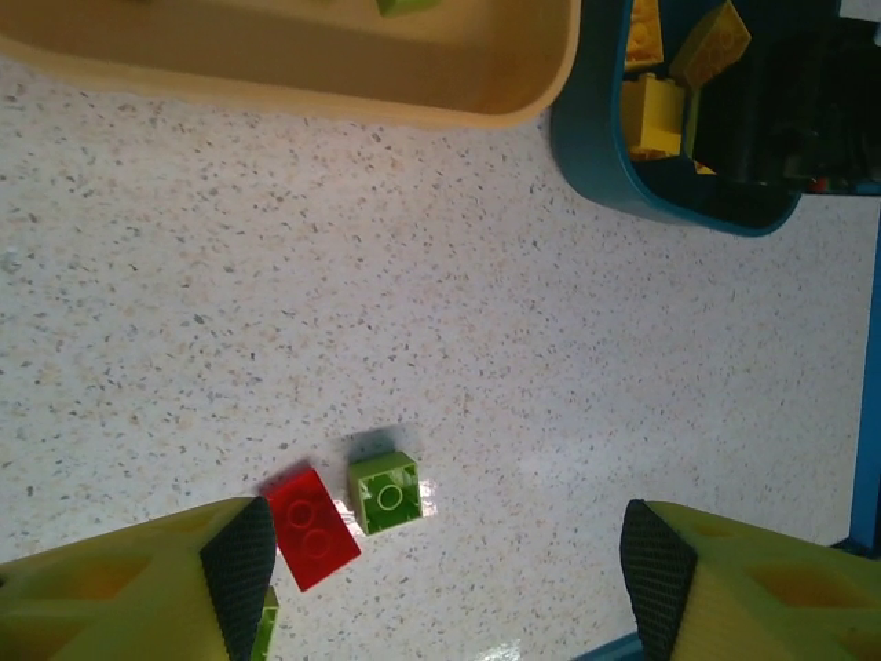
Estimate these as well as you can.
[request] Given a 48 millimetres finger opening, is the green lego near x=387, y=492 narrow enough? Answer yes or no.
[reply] yes
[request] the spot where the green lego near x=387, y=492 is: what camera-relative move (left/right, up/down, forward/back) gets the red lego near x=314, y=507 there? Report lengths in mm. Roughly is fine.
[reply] right: 34 millimetres / up: 3 millimetres / forward: 15 millimetres
